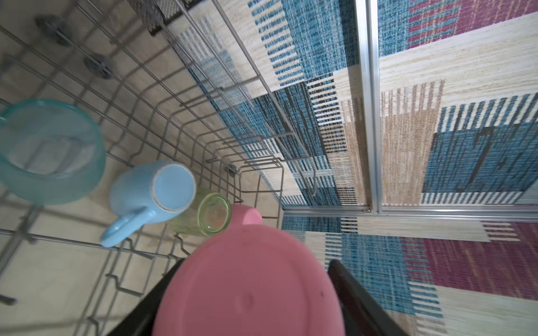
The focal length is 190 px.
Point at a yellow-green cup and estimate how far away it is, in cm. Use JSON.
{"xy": [212, 213], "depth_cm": 29.5}
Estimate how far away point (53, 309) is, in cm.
22.9
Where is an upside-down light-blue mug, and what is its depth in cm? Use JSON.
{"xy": [157, 195], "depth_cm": 21.2}
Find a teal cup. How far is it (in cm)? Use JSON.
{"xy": [49, 151], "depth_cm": 13.5}
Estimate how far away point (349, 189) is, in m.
0.703
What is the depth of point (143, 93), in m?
0.354
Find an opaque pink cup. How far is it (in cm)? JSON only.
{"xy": [250, 285], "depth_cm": 6.3}
